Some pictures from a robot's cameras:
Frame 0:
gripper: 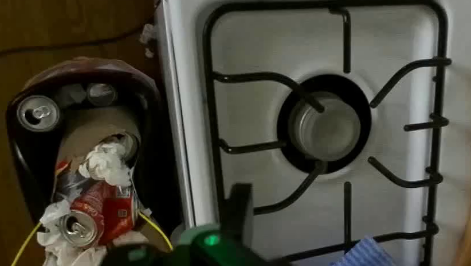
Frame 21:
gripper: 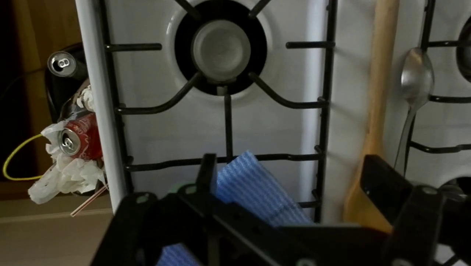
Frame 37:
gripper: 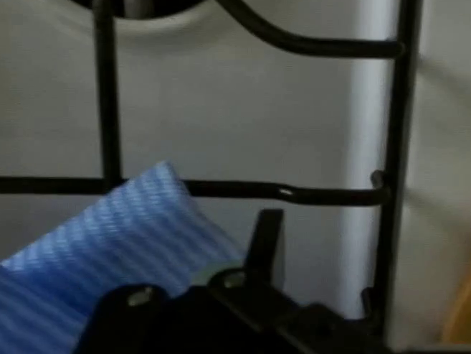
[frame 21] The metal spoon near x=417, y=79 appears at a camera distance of 0.296 metres.
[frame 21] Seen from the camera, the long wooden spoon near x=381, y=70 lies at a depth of 0.289 metres.
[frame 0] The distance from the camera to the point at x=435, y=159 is 0.416 metres.
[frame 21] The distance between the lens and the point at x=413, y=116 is 0.318 metres.
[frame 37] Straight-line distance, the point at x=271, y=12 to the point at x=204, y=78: 0.043 metres.
